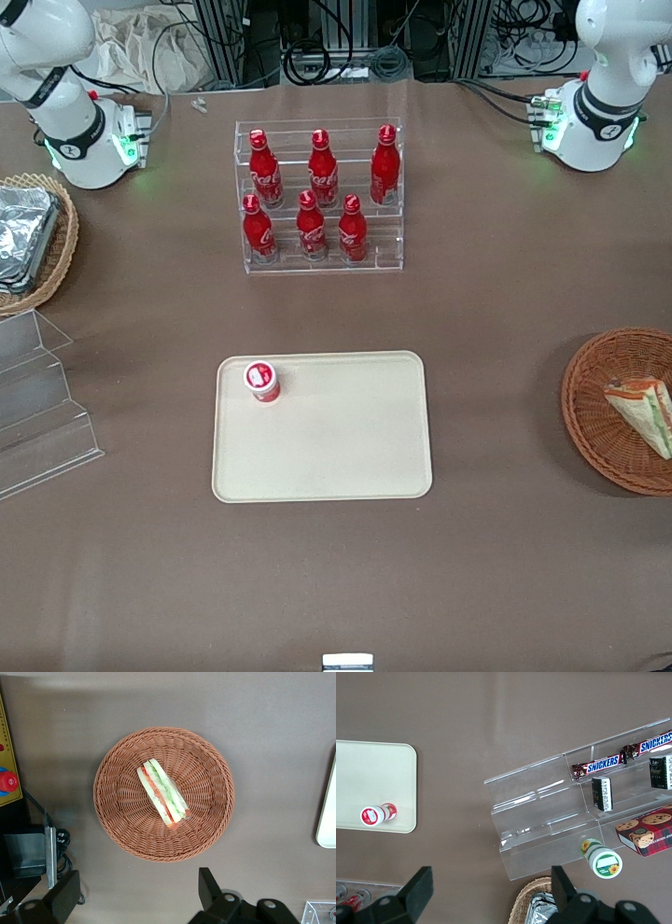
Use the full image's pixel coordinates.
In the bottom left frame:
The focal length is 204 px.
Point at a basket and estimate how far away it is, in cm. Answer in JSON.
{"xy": [120, 830], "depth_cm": 46.8}
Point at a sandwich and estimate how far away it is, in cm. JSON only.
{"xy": [163, 794], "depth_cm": 37.4}
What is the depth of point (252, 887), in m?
0.553
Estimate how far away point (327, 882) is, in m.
0.547
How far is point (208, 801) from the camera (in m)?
0.464
